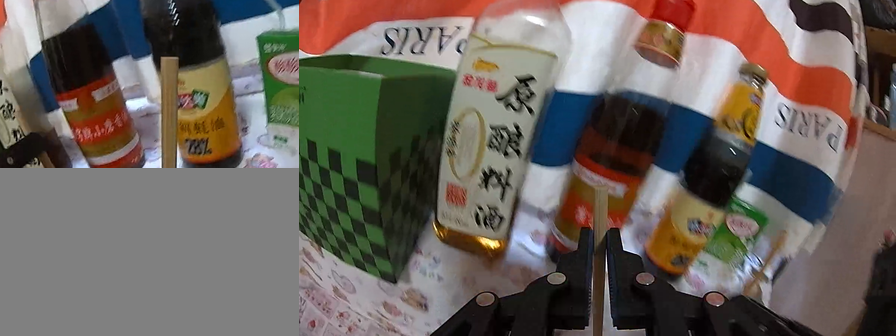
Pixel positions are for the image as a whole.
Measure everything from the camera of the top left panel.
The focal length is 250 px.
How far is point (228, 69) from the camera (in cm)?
18.4
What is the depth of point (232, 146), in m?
0.202
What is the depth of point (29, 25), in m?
0.214
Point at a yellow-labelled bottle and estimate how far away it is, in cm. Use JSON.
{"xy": [182, 40], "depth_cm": 16.6}
